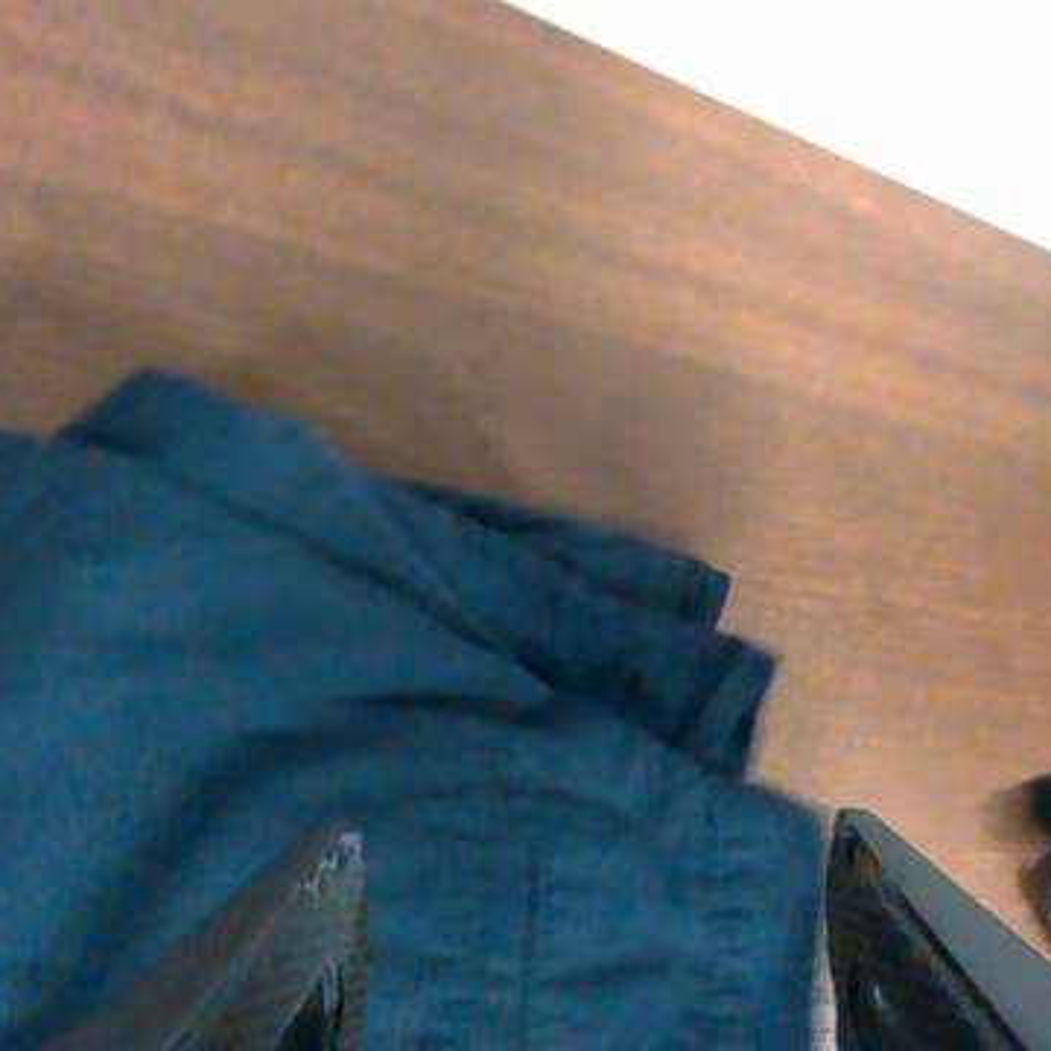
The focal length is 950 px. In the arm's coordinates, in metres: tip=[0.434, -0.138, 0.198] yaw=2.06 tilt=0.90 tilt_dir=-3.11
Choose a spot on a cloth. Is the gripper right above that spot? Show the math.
Cloth: at (240, 643)
Where the gripper would land: (237, 847)
Gap right in the image ≈ -0.008 m
Gap up in the image ≈ 0.057 m
Image right, in the arm's axes = (cos(yaw), sin(yaw)) = (cos(2.06), sin(2.06)) = (-0.470, 0.883)
Image up, in the arm's axes = (-sin(yaw), cos(yaw)) = (-0.883, -0.470)
Move = gap right * image right + gap up * image up = -0.008 * (-0.470, 0.883) + 0.057 * (-0.883, -0.470) = (-0.047, -0.034) m
Target = tip + move = (0.434, -0.138) + (-0.047, -0.034) = (0.387, -0.172) m
Length of the move = sqrt((-0.047)^2 + (-0.034)^2) = 0.058 m
Lined up (within 0.02 m)? 0.058 >= 0.02, so no
